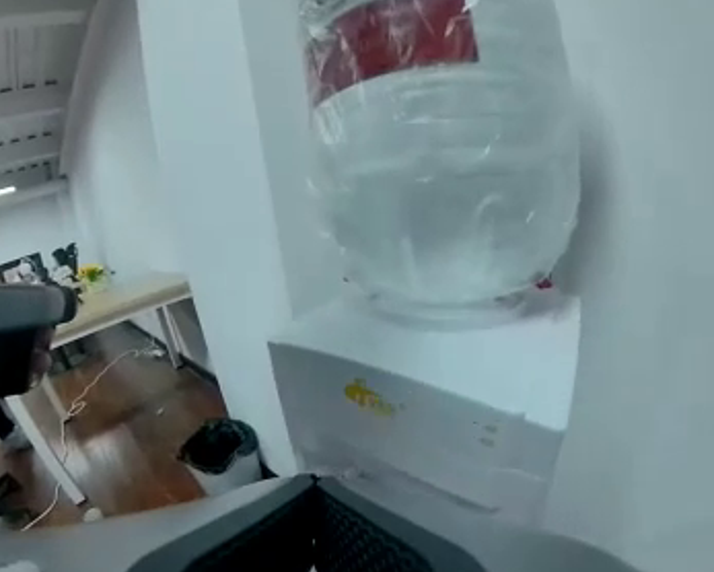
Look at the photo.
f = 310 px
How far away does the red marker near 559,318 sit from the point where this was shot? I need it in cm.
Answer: I'd need a view that shows the red marker, and this one doesn't.
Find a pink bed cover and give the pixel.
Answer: I can't tell, because I don't see any pink bed cover.
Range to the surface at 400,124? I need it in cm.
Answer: Roughly 24.3 centimetres from the viewpoint.
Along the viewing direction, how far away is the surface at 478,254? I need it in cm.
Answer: Close to 26.2 centimetres.
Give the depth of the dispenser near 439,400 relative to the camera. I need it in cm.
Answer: About 21.6 centimetres.
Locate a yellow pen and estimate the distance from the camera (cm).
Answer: This image doesn't seem to have a yellow pen in it.
